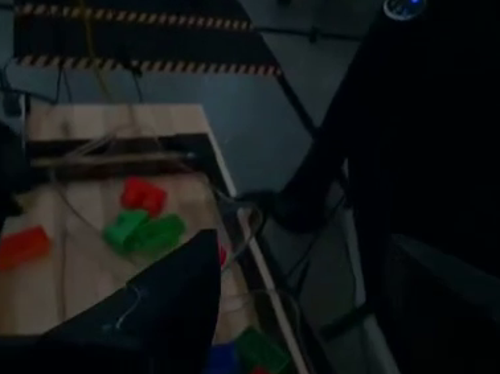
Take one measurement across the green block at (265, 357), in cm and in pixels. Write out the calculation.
Actual span ≈ 6.3 cm
Edge pixels: (239, 337), (283, 370)
Span in pixels = √((283 - 239)² + (370 - 337)²) = 55 px
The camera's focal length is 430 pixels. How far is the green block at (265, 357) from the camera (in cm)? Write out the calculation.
Depth = focal length × actual span / span in pixels = 430 × 6.3 / 55 = 49.3 cm
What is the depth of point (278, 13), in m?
3.032
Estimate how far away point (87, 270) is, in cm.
57.2
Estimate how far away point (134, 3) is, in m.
2.567
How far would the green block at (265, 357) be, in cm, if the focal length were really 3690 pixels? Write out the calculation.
Depth = focal length × actual span / span in pixels = 3690 × 6.3 / 55 = 422.7 cm
